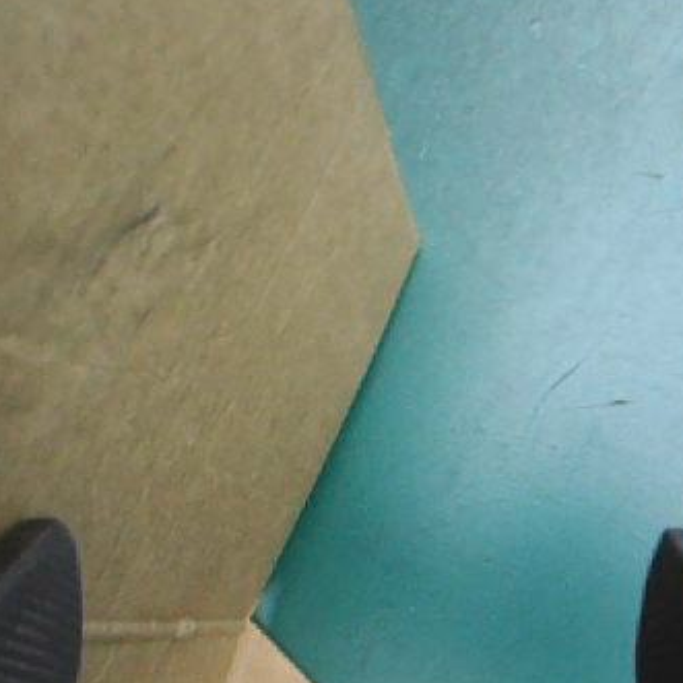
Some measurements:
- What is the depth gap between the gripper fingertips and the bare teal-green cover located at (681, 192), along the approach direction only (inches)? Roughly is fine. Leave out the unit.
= 5
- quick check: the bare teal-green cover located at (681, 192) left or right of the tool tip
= right
